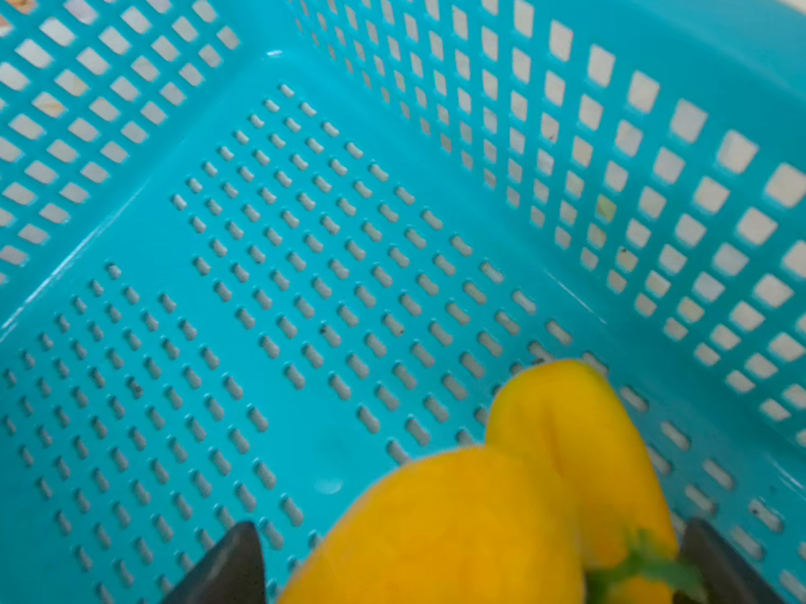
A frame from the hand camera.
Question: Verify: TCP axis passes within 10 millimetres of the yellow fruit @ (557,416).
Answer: no

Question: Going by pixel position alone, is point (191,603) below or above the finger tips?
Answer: below

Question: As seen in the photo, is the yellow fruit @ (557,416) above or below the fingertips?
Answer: above

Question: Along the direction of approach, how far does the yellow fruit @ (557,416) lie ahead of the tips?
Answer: about 3.9 centimetres

